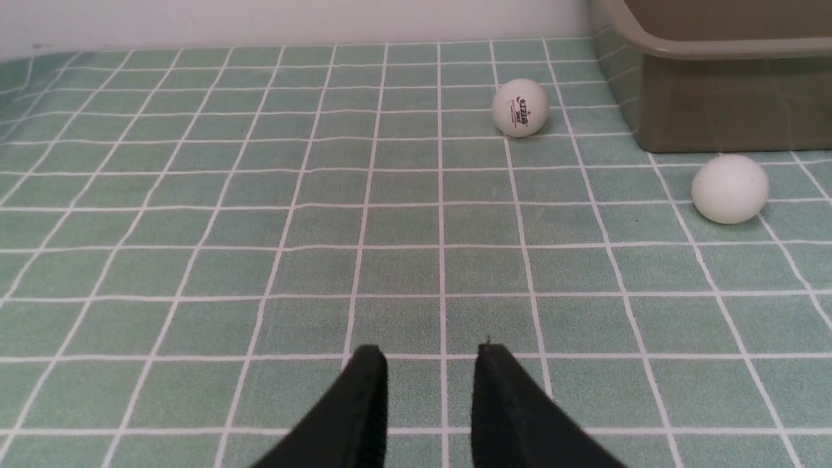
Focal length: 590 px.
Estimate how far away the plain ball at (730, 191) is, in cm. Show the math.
Actual size ≈ 4.0 cm
Edge pixels: (730, 154), (730, 224)
Apparent size = 224 - 154 = 70 px
Distance from the camera = focal length * actual size / apparent size = 590 * 4.0 / 70 = 33.7 cm
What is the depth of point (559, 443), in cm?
8.0
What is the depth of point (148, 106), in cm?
47.6
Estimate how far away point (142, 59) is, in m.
0.538
